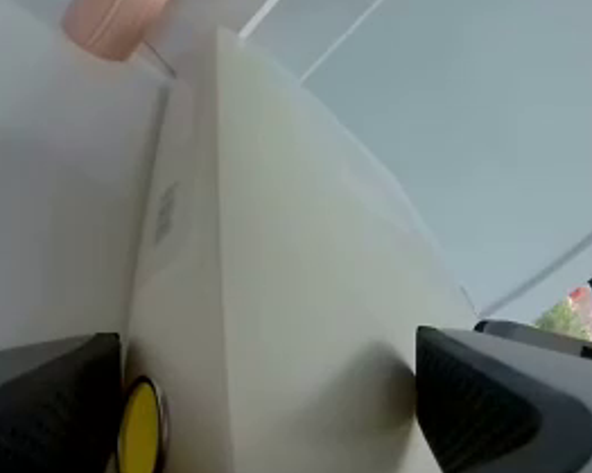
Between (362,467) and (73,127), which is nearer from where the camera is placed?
(362,467)

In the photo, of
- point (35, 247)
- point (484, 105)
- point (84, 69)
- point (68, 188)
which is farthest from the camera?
point (484, 105)

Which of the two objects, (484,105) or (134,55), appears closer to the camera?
(134,55)

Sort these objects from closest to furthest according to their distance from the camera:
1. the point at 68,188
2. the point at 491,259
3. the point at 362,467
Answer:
the point at 362,467 < the point at 68,188 < the point at 491,259

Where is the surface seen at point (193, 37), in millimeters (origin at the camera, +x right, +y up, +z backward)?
(-80, 154, -229)

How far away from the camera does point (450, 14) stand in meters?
0.609

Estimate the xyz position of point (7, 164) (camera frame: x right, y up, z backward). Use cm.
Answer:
(-12.3, 2.6, -11.6)

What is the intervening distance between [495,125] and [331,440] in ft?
2.645

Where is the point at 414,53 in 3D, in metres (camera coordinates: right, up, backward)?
(0.270, 0.393, -0.663)

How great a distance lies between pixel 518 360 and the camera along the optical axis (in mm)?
86

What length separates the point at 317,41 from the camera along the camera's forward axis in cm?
44.5

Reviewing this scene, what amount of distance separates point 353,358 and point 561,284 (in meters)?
0.987

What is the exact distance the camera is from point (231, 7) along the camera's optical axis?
21.4 centimetres

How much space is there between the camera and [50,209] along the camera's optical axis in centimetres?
12.6

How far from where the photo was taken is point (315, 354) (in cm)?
10.3

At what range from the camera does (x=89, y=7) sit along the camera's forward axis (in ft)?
0.518

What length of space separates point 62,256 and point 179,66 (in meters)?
0.189

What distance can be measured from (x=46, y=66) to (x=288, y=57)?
1.257 ft

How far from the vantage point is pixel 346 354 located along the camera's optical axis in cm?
11.1

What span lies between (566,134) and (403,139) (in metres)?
0.392

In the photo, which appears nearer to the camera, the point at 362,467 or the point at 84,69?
the point at 362,467

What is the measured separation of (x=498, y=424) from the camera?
0.078m

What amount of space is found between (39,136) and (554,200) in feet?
3.162
